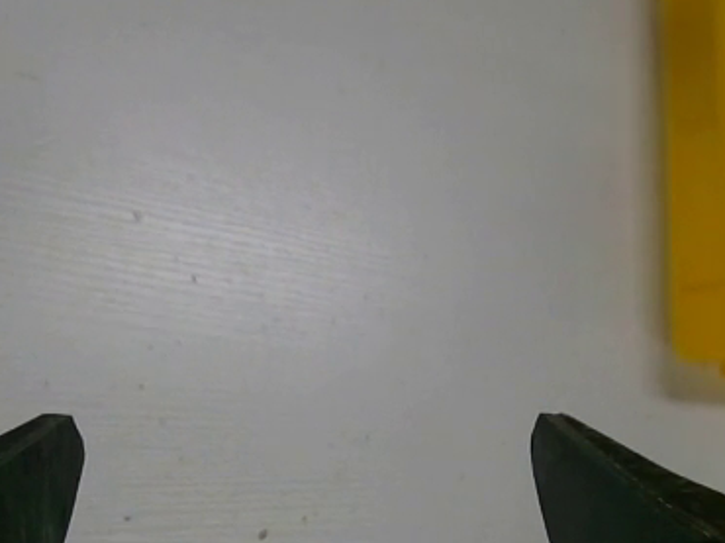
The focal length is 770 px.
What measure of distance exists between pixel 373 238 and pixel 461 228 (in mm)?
65

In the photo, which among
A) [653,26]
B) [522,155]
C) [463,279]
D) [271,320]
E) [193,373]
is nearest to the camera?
[193,373]

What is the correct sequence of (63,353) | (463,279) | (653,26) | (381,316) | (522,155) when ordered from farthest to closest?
(653,26), (522,155), (463,279), (381,316), (63,353)

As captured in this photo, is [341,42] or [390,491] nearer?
[390,491]

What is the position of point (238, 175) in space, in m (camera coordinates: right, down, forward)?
(-0.067, -0.051, 0.415)

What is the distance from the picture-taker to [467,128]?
19.80 inches

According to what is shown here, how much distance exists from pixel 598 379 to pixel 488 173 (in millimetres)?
157

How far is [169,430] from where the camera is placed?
0.369 metres

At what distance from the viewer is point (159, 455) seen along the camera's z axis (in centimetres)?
36.4

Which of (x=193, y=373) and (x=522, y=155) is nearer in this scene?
(x=193, y=373)

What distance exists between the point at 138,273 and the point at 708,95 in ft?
1.380

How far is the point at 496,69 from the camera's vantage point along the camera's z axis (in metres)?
0.525

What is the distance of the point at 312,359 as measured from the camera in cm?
41.5

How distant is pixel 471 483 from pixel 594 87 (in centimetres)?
30.1

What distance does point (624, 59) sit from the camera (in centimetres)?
59.2

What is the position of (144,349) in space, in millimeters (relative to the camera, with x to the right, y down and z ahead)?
(-107, 39, 371)

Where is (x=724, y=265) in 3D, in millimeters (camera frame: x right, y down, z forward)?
(243, -3, 526)

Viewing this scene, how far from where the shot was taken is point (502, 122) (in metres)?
0.519

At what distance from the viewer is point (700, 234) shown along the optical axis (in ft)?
1.791

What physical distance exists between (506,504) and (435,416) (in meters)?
0.074

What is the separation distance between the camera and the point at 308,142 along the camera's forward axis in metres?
0.441

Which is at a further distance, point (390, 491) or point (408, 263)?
point (408, 263)
